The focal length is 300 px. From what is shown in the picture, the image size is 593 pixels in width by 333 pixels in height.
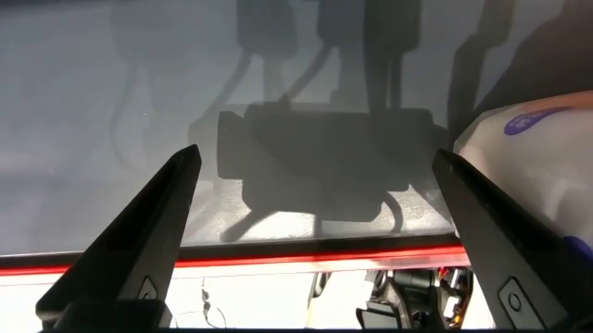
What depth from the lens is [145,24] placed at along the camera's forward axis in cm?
14.5

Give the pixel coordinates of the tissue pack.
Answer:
(537, 157)

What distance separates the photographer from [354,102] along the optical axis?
5.77 inches

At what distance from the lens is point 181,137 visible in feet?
0.503

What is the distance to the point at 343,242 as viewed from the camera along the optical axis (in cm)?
16.3

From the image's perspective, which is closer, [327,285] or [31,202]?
[31,202]

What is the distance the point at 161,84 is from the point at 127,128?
2.9cm

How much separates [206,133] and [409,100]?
0.100 meters

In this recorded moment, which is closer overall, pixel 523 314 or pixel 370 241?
pixel 523 314

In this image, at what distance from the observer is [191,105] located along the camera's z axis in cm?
15.1

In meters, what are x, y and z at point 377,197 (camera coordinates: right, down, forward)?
(0.041, 0.013, 0.156)

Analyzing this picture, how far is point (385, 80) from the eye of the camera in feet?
0.472

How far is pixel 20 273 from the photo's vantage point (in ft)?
0.552

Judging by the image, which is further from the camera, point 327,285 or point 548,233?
point 327,285

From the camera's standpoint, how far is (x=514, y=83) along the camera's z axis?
0.141 m

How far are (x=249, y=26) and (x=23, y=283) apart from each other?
0.186 m

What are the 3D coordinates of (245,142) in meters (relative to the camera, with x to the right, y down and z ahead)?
(-0.026, -0.014, 0.153)

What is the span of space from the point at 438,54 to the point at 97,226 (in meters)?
0.193
